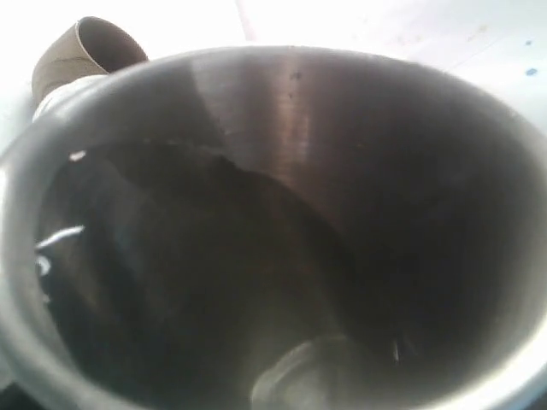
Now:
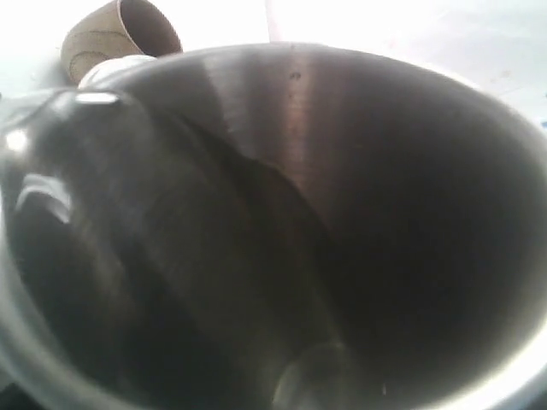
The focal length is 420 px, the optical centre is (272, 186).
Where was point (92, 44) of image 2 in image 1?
[58, 74]
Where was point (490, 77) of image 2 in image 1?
[467, 35]
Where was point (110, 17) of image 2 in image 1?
[71, 44]
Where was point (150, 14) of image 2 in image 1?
[112, 34]
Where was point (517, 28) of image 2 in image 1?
out of view
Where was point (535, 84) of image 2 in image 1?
[513, 34]
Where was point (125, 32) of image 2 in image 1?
[87, 56]
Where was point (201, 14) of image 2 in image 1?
[171, 25]
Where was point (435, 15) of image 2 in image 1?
out of view
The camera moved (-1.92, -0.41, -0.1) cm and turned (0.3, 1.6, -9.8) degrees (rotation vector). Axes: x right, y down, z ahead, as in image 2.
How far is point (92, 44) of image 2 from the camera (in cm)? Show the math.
Same point in image 1: (58, 74)
Lens distortion: small
Without the rotation = (58, 74) rotated by (-0.3, -1.6, 9.8) degrees = (66, 39)
Shift in x = 66 - 92 = -26 px
Pixels from centre = 66 - 272 = -206 px
Depth = (focal length * move right - pixels from centre * move ahead) / shift = (420 * (-1.92) - (-206) * (-0.1)) / (-26) = (-806.4 - 20.6) / (-26) = -827 / (-26) = 31.8 cm
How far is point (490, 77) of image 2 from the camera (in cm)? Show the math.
Same point in image 1: (467, 35)
Lens distortion: small
Without the rotation = (467, 35) rotated by (-0.3, -1.6, 9.8) degrees = (475, 73)
Shift in x = 475 - 490 = -15 px
Pixels from centre = 475 - 272 = 203 px
Depth = (focal length * move right - pixels from centre * move ahead) / shift = (420 * (-1.92) - 203 * (-0.1)) / (-15) = (-806.4 - (-20.3)) / (-15) = -786.1 / (-15) = 52.4 cm
